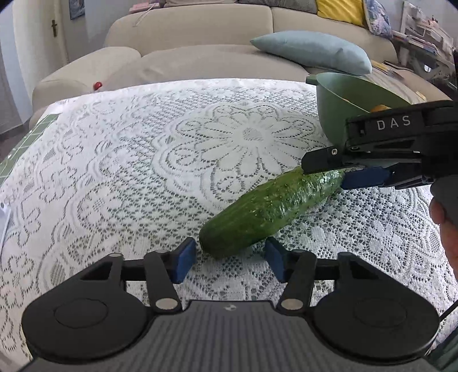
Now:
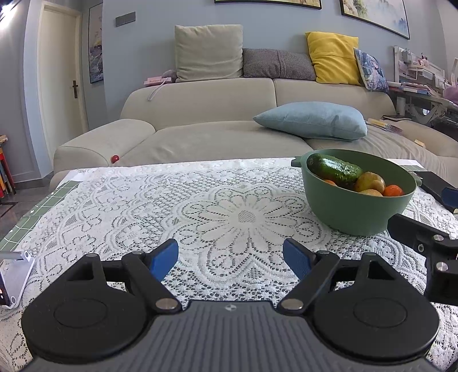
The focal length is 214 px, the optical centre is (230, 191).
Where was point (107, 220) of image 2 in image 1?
[89, 147]
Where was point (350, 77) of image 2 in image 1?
[354, 17]
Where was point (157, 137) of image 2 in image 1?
[144, 59]
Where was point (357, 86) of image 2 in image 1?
[361, 27]
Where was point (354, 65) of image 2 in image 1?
[359, 7]
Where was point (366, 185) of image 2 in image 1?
hidden
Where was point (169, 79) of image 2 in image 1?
[157, 4]
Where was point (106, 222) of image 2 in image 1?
[88, 149]
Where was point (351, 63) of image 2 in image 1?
[356, 4]
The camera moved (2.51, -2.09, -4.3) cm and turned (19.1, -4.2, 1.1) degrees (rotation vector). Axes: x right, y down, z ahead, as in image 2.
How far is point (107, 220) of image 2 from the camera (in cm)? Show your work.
Match in image 1: (89, 147)
Lens distortion: too large to triangulate
Estimated depth ~ 33.6 cm
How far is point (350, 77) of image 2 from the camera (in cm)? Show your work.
Match in image 1: (354, 17)
Lens distortion: too large to triangulate
Estimated depth ~ 117.5 cm
